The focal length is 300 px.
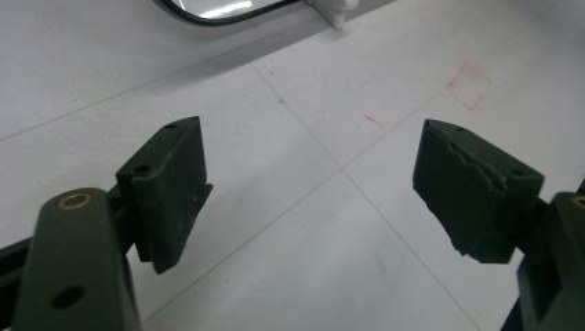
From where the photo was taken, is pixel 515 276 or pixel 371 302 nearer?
pixel 371 302

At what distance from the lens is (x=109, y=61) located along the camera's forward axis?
151 mm

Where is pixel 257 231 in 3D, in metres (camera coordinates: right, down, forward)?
(-0.016, 0.029, 0.134)

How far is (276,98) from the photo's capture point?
0.554 feet

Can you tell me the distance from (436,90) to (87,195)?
8.34 inches

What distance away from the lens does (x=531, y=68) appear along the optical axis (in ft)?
0.836

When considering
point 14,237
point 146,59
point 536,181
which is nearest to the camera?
point 536,181

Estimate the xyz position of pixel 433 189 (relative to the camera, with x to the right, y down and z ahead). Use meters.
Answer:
(0.046, 0.008, 0.097)

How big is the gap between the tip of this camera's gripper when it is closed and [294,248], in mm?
50

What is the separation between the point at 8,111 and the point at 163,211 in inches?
4.35

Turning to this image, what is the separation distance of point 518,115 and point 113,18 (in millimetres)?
276

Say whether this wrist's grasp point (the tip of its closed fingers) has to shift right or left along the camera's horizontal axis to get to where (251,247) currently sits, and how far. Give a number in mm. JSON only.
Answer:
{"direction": "left", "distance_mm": 22}

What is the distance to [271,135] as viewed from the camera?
15.7 centimetres

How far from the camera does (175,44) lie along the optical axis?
0.546 ft

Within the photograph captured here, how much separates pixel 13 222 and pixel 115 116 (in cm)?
5.7

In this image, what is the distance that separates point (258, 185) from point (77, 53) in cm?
11.3

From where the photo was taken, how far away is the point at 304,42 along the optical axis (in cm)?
19.4

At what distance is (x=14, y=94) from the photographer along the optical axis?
0.433 feet

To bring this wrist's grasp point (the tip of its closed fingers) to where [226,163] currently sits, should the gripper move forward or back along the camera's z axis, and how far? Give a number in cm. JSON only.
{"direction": "forward", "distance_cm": 3.6}

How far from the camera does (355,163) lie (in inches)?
6.45

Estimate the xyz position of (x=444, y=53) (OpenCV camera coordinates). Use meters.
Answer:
(0.118, -0.087, 0.231)

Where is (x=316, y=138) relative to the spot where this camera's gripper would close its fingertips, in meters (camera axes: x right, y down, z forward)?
(0.008, -0.010, 0.056)

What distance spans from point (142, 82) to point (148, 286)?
3.88 inches

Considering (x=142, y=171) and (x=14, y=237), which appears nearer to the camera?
(x=142, y=171)

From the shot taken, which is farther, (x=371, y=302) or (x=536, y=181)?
(x=371, y=302)

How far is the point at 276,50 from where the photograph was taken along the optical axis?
0.185 m

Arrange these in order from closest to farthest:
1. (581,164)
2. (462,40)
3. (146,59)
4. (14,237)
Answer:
(14,237)
(146,59)
(581,164)
(462,40)
